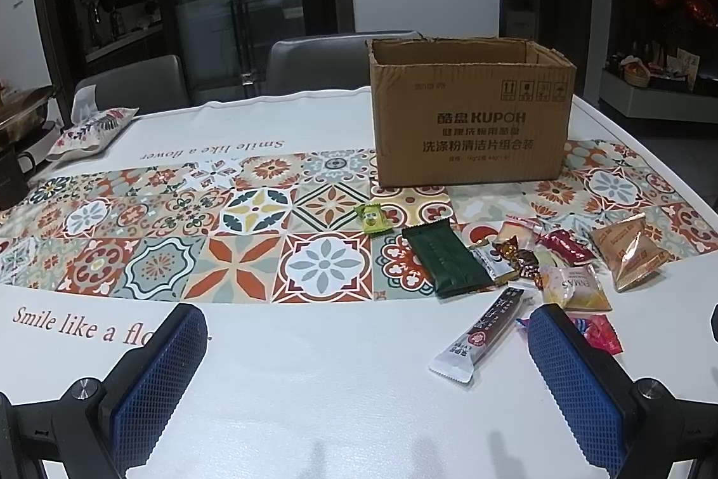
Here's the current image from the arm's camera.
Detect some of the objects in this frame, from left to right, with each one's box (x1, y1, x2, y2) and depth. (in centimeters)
black chair: [77, 55, 191, 114], 88.2 cm
black chair: [265, 31, 422, 95], 83.3 cm
small green snack packet: [358, 204, 393, 235], 39.7 cm
cardboard box: [369, 39, 575, 188], 40.5 cm
small green snack packet: [402, 218, 493, 298], 33.2 cm
pink candy packet: [517, 314, 623, 356], 24.8 cm
brown snack bag: [591, 213, 669, 292], 29.4 cm
wicker basket: [622, 65, 651, 88], 186.5 cm

